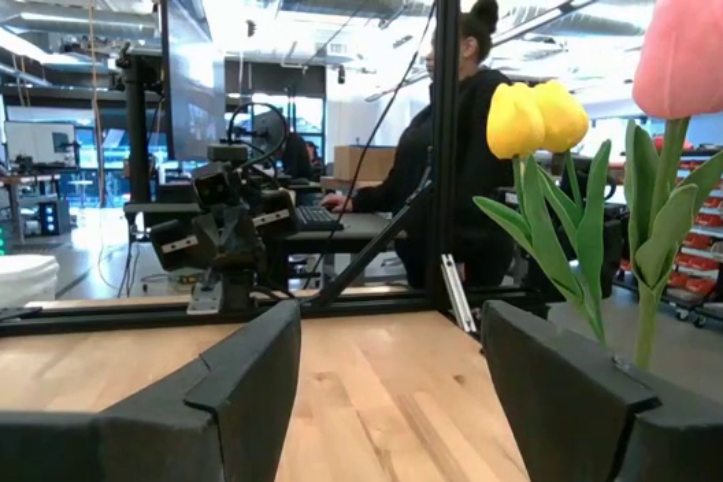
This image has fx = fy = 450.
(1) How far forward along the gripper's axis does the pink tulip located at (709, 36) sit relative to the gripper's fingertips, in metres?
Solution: 0.075m.
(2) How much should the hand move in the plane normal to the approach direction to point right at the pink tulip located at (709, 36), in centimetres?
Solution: Right 11.5cm, up 7.4cm.
